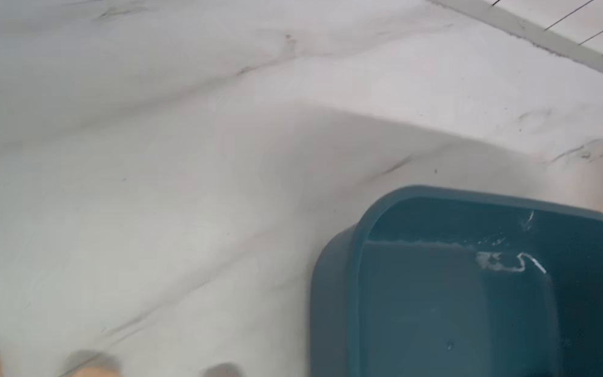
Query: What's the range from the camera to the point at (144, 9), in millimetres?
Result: Roughly 234 millimetres
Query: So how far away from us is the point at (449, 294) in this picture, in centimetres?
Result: Roughly 28.6 centimetres
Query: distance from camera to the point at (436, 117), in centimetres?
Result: Roughly 32.5 centimetres
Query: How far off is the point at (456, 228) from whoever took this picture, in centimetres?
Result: Roughly 26.4 centimetres
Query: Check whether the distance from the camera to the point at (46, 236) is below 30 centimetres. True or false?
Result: True
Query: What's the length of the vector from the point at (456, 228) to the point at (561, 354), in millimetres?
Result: Roughly 147 millimetres
